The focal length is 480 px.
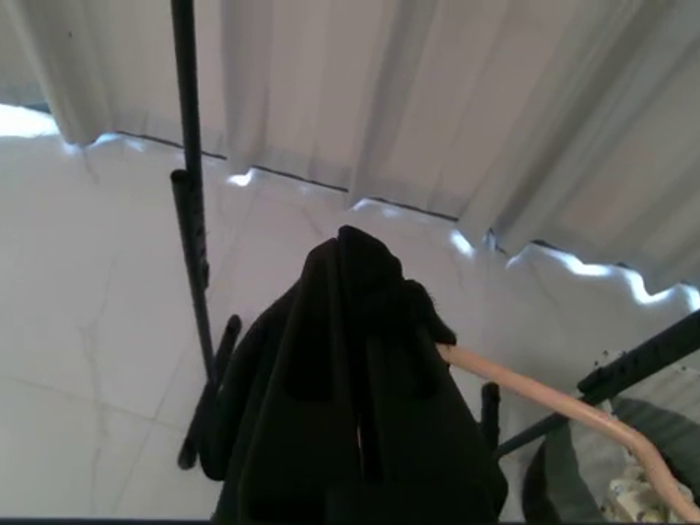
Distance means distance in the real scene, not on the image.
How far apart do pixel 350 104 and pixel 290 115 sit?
0.670 feet

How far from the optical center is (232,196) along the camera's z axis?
5.122 feet

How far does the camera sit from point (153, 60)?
1.36 metres

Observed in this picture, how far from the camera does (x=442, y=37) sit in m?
1.19

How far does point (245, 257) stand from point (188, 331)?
11.75 inches

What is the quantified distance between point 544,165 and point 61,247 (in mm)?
1408

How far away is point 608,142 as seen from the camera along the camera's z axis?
4.104 feet

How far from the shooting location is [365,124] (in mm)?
1359

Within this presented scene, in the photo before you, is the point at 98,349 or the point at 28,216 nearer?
the point at 98,349

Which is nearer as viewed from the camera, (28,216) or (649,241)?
(28,216)

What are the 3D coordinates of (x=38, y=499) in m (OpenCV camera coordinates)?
(-0.675, 0.516, 0.951)

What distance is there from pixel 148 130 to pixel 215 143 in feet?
0.83

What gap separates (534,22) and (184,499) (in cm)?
133.8

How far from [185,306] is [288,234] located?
407mm

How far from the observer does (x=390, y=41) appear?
3.826ft

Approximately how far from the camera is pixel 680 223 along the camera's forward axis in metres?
1.48

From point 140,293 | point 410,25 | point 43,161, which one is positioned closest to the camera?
point 410,25

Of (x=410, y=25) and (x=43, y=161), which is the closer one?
(x=410, y=25)

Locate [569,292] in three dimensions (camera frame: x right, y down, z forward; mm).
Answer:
(707, 98, 1607)

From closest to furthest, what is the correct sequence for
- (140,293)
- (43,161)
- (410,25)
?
(410,25) < (140,293) < (43,161)

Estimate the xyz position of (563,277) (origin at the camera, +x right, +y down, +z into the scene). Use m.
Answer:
(0.702, 0.052, 1.638)

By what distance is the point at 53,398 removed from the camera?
1075mm

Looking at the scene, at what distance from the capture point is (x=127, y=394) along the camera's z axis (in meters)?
1.12
